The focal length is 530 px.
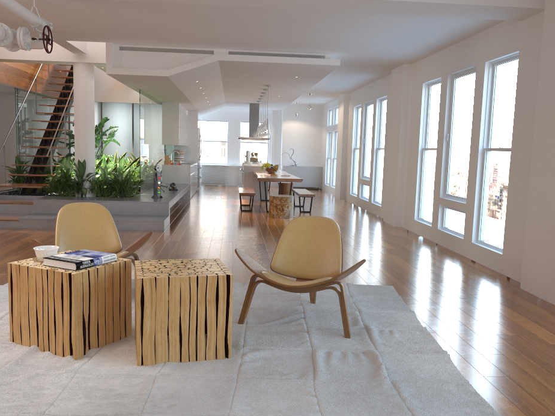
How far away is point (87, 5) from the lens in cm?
566

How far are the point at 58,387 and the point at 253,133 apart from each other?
12.8 metres

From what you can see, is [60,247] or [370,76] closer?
[60,247]

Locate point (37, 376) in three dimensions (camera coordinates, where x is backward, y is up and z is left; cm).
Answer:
(-284, -91, 129)

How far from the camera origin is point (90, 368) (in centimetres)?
297

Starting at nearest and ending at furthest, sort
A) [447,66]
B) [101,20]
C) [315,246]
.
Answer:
[315,246] < [101,20] < [447,66]

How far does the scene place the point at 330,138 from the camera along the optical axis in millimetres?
16577

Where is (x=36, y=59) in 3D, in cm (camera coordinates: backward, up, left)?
(-867, 241, 391)

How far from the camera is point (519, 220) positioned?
17.7 feet

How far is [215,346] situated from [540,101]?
370 cm

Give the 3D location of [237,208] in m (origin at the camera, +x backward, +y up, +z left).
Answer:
(-11.15, -0.01, 0.84)

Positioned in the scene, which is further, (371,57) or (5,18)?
(371,57)

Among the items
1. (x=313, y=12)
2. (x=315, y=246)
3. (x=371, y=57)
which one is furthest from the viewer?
(x=371, y=57)

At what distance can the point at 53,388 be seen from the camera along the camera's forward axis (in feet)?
8.95

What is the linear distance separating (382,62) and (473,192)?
3163 mm

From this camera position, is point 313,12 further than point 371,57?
No

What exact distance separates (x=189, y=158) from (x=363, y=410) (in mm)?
13150

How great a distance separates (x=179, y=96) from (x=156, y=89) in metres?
1.40

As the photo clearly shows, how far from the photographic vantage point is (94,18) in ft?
20.4

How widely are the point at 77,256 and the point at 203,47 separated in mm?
5241

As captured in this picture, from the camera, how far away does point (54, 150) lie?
1021cm

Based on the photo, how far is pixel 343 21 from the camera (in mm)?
6012

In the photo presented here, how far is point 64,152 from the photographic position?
13015 millimetres
